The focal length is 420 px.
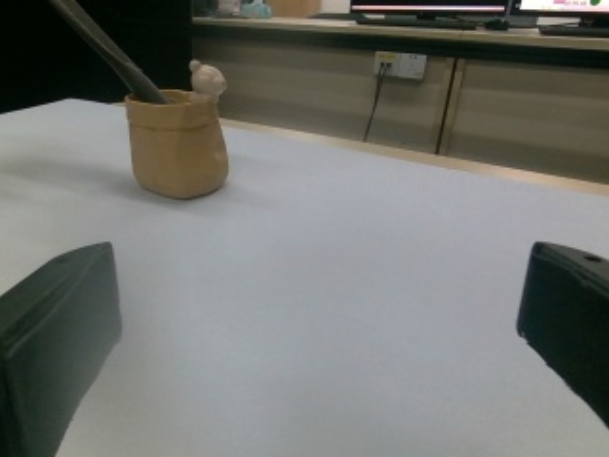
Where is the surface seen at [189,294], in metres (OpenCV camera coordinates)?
(-0.067, 0.038, 0.236)

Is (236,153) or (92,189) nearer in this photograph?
(92,189)

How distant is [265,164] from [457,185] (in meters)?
0.186

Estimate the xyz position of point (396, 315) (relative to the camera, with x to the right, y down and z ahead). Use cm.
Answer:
(5.0, 4.7, 22.9)

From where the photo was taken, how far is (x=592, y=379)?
75 mm

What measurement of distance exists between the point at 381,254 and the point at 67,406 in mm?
235

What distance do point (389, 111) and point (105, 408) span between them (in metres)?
1.487

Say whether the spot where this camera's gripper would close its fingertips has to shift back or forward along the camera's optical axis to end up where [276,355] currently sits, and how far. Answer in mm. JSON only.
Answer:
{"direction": "forward", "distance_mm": 87}

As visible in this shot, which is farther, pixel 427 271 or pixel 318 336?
pixel 427 271

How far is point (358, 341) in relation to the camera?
21.0 centimetres

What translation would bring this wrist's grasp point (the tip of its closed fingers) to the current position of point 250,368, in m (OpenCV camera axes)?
(-0.028, 0.059, 0.079)

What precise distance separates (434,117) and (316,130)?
44.7 cm

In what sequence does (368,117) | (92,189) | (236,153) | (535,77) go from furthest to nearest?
1. (368,117)
2. (535,77)
3. (236,153)
4. (92,189)

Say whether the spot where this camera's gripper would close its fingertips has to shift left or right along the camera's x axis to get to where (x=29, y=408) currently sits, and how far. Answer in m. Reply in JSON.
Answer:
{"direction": "left", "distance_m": 0.041}

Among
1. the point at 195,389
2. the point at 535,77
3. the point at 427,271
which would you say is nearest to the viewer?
the point at 195,389

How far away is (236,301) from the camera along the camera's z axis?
23.3cm

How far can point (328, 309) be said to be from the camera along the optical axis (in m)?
0.230

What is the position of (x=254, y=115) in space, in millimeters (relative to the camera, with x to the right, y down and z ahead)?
(-215, -479, 1739)

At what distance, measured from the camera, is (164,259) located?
0.265 m

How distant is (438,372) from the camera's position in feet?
0.641

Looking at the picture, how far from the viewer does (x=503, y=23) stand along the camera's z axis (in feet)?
4.890

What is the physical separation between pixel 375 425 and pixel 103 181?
31.6cm

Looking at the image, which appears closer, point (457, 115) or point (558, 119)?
point (558, 119)

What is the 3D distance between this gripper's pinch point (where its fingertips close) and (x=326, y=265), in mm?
156

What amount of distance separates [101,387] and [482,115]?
1.477 m

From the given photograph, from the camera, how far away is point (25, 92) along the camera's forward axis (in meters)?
0.990

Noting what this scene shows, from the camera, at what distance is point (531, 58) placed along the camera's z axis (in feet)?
4.145
